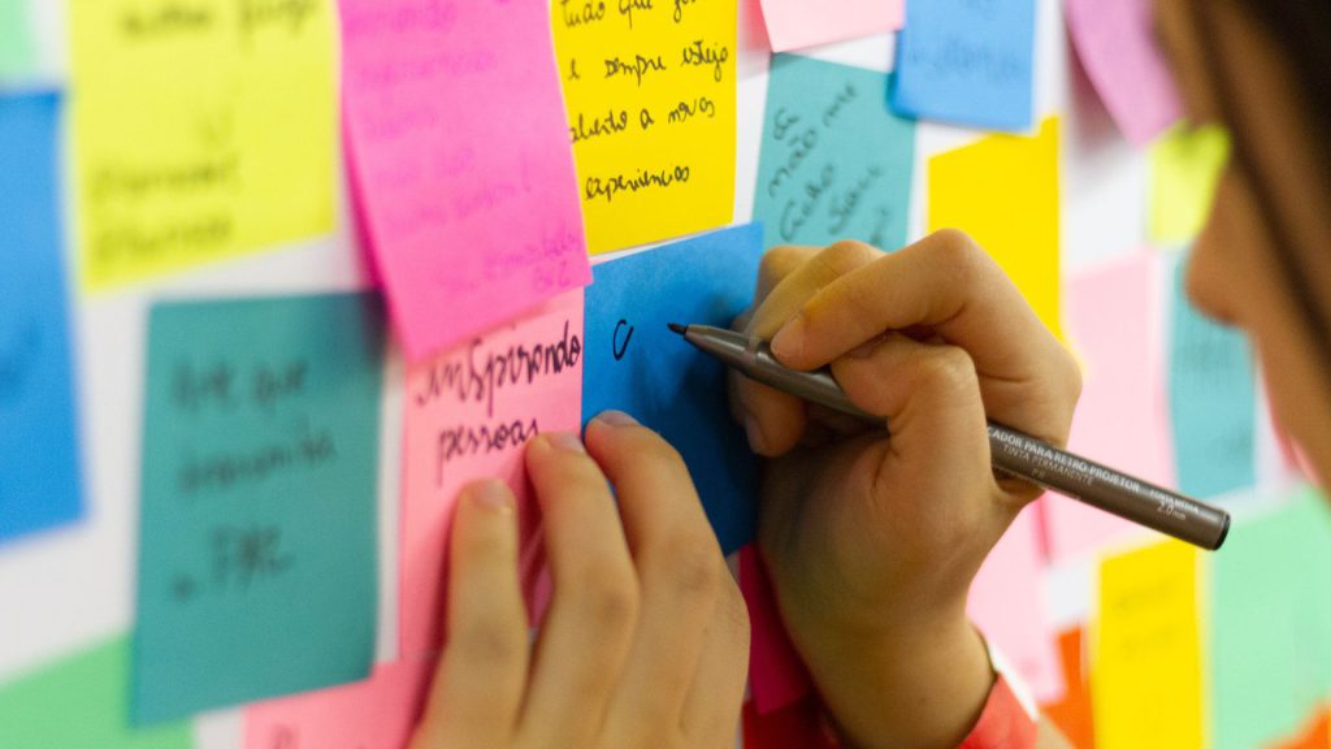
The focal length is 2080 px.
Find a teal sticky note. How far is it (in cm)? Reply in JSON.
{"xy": [258, 498], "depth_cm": 40.3}
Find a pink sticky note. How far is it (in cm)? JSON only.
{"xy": [481, 441], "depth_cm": 44.0}
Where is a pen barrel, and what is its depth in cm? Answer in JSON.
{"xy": [1109, 488], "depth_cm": 48.6}
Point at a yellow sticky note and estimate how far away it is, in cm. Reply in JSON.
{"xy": [1006, 208], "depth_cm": 59.0}
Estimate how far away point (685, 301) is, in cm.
48.9
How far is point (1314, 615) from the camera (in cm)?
73.9
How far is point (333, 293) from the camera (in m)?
0.408
